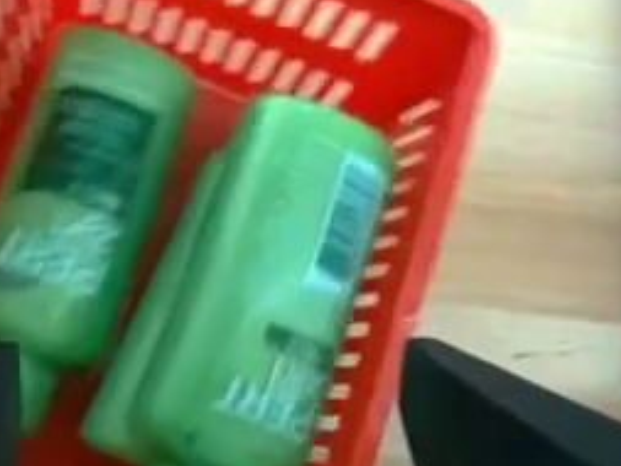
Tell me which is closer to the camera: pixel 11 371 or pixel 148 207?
pixel 11 371

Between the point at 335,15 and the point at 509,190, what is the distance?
81 millimetres

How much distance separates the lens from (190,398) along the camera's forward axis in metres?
0.162

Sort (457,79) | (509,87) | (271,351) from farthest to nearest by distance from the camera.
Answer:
(509,87)
(457,79)
(271,351)

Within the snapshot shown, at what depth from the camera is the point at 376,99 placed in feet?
0.721

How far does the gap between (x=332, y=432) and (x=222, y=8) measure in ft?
0.360

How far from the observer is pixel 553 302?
246 millimetres

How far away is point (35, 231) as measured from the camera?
18.0 centimetres

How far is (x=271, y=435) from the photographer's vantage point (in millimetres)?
164

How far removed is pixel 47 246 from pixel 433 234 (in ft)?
0.282

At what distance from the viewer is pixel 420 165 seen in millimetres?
189

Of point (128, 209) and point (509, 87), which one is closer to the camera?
point (128, 209)

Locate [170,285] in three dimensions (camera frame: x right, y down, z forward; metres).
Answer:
(-0.033, 0.012, 0.182)

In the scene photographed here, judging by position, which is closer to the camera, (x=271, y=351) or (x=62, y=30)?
(x=271, y=351)

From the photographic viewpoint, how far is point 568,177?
0.257 m

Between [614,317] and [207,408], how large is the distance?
140 millimetres

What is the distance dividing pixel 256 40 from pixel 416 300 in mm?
86

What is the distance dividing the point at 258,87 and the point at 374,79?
0.033 m

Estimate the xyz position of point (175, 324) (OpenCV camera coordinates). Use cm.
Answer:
(-2.9, 2.0, 17.0)

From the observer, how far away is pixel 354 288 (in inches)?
7.19

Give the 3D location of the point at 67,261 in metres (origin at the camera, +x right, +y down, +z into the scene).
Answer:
(-0.057, 0.007, 0.180)

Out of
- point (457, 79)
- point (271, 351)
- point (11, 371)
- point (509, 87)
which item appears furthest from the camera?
point (509, 87)

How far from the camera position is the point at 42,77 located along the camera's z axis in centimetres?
19.1
